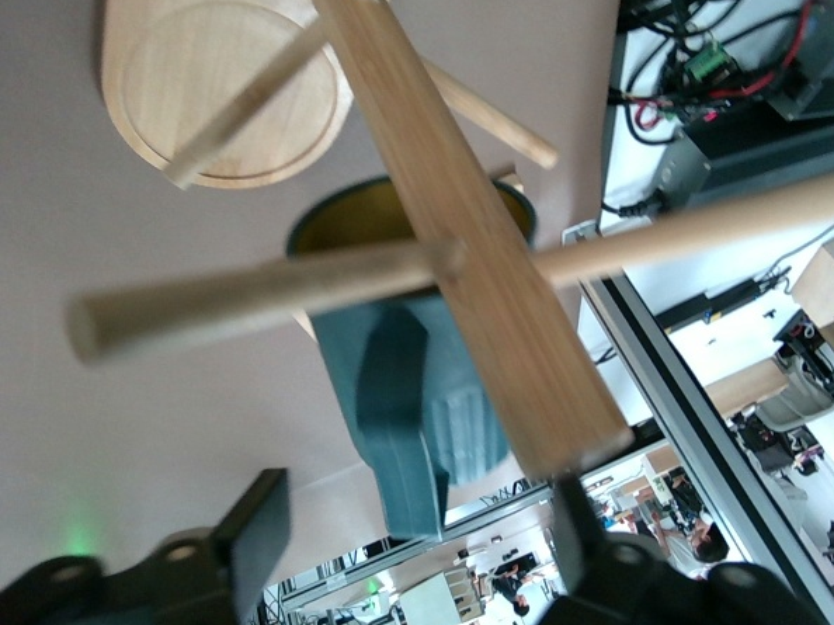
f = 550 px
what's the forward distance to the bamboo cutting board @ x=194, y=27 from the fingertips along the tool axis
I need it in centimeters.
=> 13.4 cm
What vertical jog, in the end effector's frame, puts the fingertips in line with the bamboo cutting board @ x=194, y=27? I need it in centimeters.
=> 19.5 cm up
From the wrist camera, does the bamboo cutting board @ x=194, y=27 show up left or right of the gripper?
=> left
